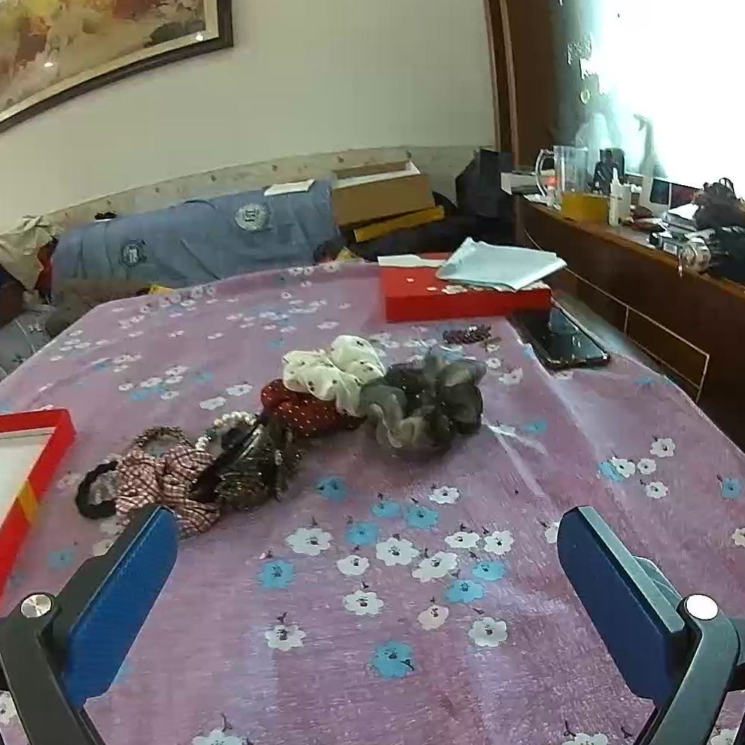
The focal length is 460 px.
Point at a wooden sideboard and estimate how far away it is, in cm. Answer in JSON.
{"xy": [710, 329], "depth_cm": 48.8}
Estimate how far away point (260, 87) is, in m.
1.725
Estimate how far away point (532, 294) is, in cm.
59.4
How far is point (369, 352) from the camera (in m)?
0.414
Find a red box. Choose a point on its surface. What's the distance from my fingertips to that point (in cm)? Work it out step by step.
Where the fingertips would meet: at (372, 501), depth ≈ 12.9 cm
Red box: at (411, 292), depth ≈ 61.1 cm
Ahead = object depth - fingertip depth = 61.1 - 12.9 = 48.2 cm
Right of the fingertips ≈ 5.7 cm
Down from the fingertips ≈ -14.7 cm
Distance = √(ahead² + right² + down²) = √(48.2² + 5.7² + (-14.7)²) = 50.7 cm
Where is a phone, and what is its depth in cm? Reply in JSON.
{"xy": [556, 336], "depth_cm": 51.6}
